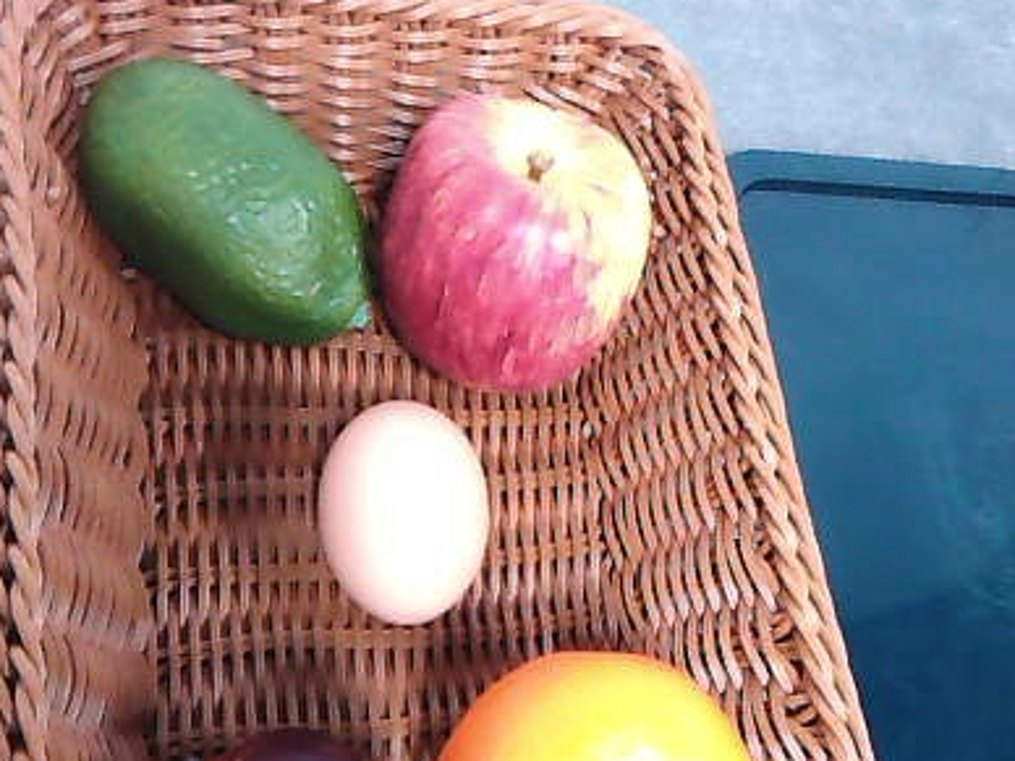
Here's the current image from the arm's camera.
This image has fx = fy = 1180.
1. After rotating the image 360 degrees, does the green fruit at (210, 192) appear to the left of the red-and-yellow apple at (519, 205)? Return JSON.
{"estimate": "yes"}
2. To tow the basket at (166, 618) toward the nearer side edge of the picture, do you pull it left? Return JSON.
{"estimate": "yes"}
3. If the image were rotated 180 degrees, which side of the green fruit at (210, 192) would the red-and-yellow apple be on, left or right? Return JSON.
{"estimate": "left"}
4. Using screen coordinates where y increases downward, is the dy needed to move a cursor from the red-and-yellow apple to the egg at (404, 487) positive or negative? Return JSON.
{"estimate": "positive"}
